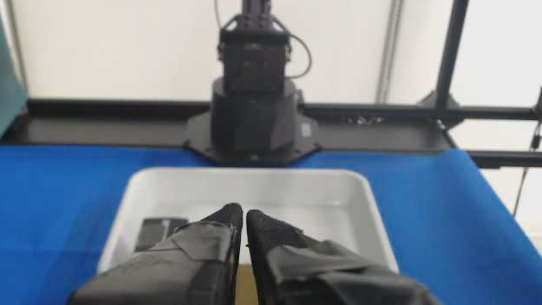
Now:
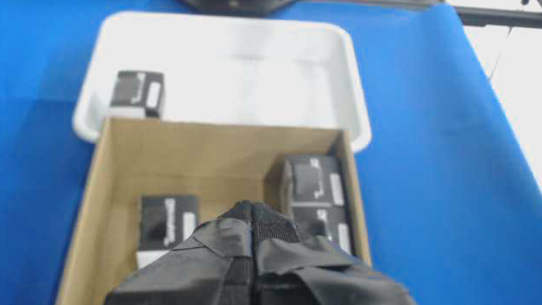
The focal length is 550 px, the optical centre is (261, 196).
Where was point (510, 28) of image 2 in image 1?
[525, 170]
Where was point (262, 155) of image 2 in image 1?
hidden
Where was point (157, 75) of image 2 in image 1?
[181, 220]
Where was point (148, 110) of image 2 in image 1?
hidden
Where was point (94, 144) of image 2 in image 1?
hidden
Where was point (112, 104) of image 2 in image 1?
[137, 248]
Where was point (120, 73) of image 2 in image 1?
[145, 220]
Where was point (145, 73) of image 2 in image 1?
[170, 220]
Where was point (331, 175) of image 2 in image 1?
out of view
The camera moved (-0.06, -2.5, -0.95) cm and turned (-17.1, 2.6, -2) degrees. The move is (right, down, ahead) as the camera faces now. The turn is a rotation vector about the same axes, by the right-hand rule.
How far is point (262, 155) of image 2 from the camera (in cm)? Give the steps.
In image 1: hidden, so can't triangulate
Depth by eye ≈ 53.5 cm
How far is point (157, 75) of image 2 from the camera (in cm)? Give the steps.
In image 1: (181, 220)
Lens distortion: small
With the camera's turn undone = (181, 220) rotated by (17.1, -2.6, 2) degrees = (154, 49)
Parallax in y = 49 − 75 = -26 px
Pixels from centre = 49 − 196 = -147 px
Depth = (focal length × move down − pixels from centre × move ahead) / parallax = (550 × (-2.5) − (-147) × (-0.95)) / (-26) = (-1375 − 139.65) / (-26) = -1514.65 / (-26) = 58.3 cm
